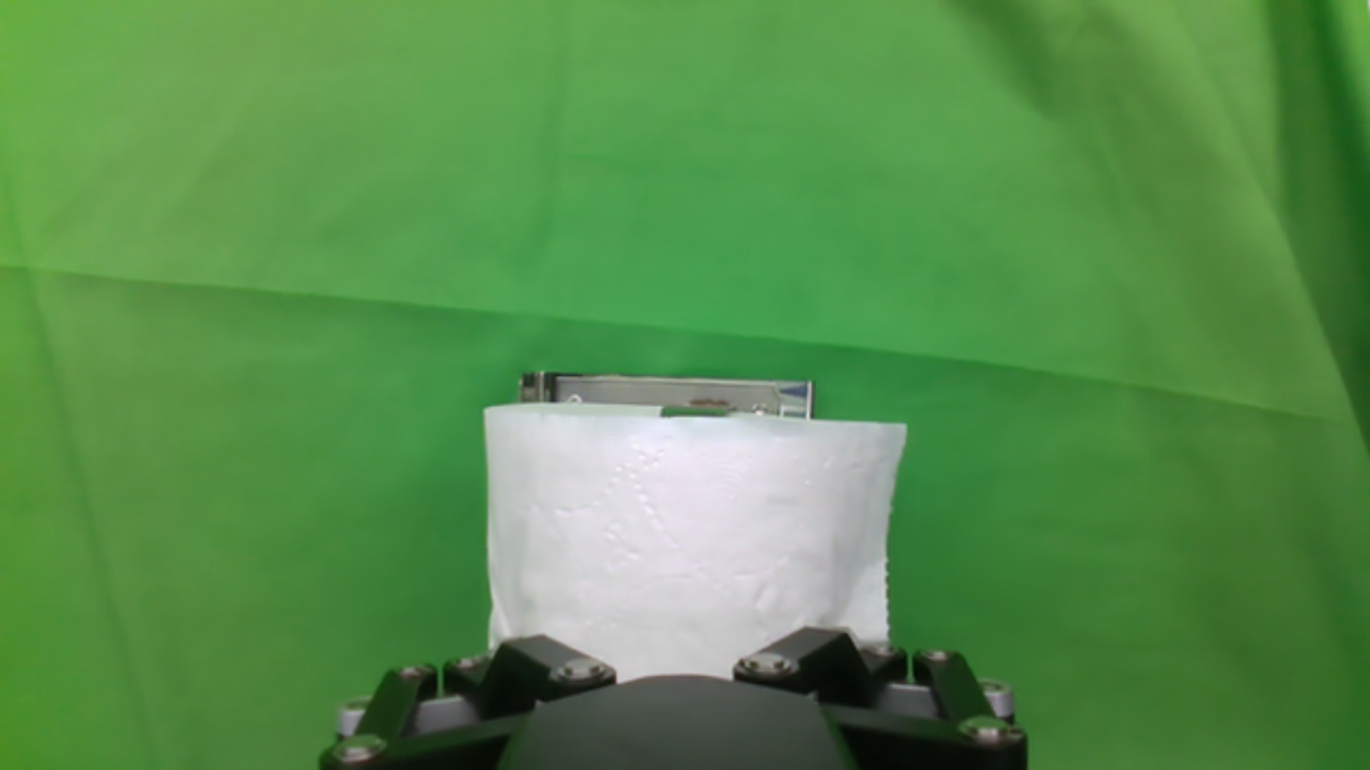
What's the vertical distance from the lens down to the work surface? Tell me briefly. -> The camera is at 33.8 cm.
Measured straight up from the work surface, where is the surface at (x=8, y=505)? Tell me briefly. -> It's 0.0 cm up.
